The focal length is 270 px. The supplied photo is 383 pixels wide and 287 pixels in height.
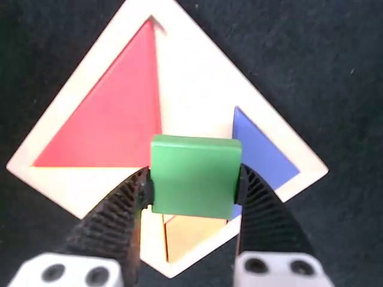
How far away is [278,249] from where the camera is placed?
3.23 inches

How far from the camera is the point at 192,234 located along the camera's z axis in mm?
167

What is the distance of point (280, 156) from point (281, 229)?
5.6 cm

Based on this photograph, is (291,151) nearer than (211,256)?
Yes

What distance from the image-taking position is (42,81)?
0.429 ft

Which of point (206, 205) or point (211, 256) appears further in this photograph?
point (211, 256)

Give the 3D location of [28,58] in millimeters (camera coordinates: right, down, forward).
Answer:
(-73, -37, 126)

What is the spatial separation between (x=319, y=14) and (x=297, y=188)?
8.6cm

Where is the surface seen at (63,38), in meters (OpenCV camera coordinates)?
(-0.056, -0.045, 0.122)

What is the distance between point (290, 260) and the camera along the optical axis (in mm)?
78

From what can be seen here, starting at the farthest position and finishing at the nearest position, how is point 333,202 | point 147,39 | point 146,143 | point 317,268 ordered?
point 333,202
point 146,143
point 147,39
point 317,268

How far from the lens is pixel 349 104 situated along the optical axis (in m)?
0.132

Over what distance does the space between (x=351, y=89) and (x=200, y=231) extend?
0.112 metres

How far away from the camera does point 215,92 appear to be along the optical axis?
0.424 feet

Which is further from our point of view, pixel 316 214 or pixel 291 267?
pixel 316 214

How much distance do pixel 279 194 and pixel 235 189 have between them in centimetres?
4.4

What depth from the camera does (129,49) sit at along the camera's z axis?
11.7 centimetres

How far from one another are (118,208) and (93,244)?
1.7 cm

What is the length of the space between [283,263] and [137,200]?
5.6cm

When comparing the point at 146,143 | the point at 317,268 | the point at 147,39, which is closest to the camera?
the point at 317,268

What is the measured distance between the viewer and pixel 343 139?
0.140m

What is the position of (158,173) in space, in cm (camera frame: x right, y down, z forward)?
(-1.3, 1.5, 11.8)

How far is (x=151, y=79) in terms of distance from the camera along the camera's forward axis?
124 millimetres
